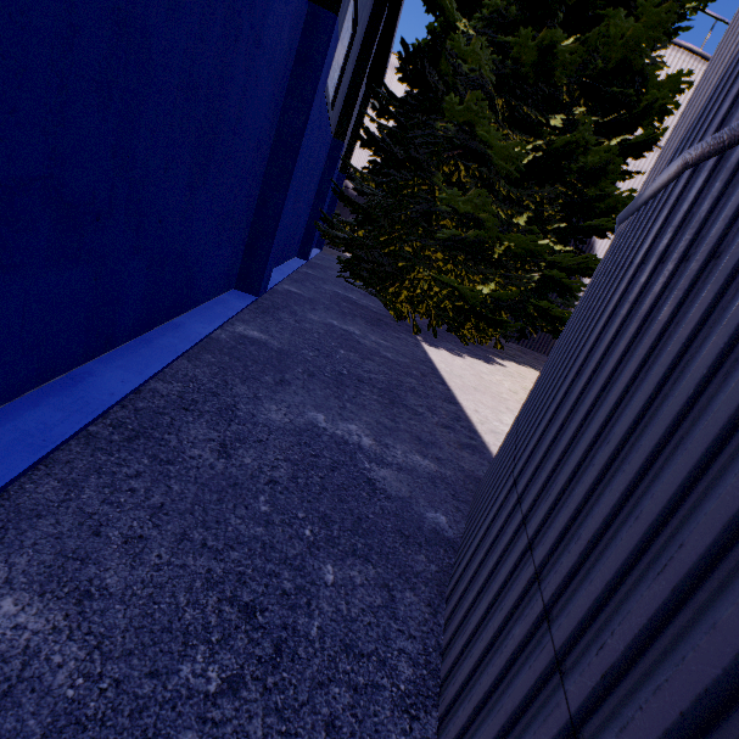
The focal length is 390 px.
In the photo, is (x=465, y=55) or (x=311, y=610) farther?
(x=465, y=55)

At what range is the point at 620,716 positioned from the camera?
908mm

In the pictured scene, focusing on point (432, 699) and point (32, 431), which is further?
point (32, 431)

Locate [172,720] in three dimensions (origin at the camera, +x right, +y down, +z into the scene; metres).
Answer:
(-0.77, 1.36, 1.51)

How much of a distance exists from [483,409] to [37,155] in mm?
6251

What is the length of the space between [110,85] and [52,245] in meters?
1.15

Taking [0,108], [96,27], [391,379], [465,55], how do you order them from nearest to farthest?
[0,108] < [96,27] < [391,379] < [465,55]

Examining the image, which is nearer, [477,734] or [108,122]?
[477,734]

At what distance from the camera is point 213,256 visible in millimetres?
5959

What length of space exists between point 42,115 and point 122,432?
2.03 m

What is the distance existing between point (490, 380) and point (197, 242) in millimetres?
6627

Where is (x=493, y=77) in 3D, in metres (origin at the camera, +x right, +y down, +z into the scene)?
(2.68, -6.33, 8.43)

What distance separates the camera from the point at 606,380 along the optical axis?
1.69 meters

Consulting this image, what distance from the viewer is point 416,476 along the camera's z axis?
12.7ft

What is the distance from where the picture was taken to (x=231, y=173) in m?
5.53

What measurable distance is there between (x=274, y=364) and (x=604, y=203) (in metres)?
11.8

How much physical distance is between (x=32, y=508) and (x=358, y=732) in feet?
6.54

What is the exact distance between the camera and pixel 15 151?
2.08 metres

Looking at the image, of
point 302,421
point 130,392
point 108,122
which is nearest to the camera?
point 108,122

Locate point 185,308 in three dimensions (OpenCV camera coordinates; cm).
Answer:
(-262, -87, 551)

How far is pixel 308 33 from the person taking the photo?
21.6 feet

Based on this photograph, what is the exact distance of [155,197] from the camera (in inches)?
145

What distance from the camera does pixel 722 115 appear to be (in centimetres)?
171
